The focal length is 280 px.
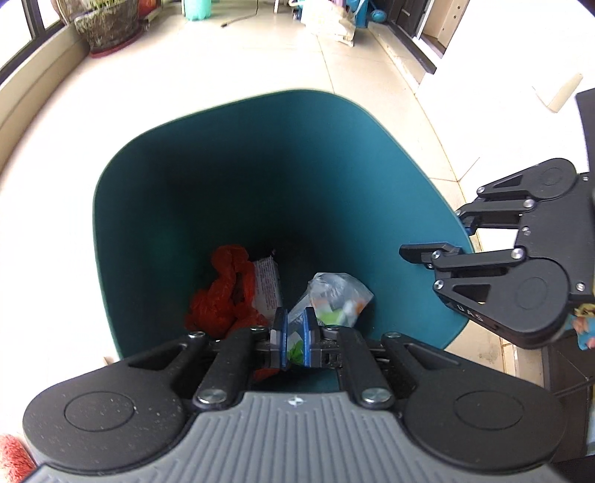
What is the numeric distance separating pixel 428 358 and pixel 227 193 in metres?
0.256

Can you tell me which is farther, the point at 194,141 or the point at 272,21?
the point at 272,21

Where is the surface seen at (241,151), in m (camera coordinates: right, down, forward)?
(-0.050, -0.090, 0.244)

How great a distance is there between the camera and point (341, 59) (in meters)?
0.803

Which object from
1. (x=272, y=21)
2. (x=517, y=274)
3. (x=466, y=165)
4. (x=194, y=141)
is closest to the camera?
(x=517, y=274)

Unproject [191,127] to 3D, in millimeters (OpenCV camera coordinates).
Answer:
(-80, -93, 187)

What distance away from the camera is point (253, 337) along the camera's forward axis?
9.9 centimetres

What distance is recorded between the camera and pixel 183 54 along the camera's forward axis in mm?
743

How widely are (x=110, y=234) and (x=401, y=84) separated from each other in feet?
3.161

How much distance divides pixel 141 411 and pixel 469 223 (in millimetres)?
206

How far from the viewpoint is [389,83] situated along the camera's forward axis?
76.5 centimetres

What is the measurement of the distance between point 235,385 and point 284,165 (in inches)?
9.83

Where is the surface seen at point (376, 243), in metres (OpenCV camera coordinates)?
(0.083, -0.005, 0.271)

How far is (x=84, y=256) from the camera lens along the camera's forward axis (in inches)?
16.22

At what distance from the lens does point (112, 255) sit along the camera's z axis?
14.9 centimetres

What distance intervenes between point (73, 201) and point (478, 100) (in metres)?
0.964

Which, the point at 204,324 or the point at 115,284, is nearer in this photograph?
the point at 115,284

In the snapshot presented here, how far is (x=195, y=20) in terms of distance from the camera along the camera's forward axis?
3.002ft

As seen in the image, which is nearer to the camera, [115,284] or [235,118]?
[115,284]

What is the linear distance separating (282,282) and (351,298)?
14.4 cm

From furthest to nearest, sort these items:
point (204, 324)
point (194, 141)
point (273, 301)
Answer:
point (273, 301) → point (204, 324) → point (194, 141)

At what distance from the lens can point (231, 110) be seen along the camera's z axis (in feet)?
0.646

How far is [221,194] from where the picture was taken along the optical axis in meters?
0.283
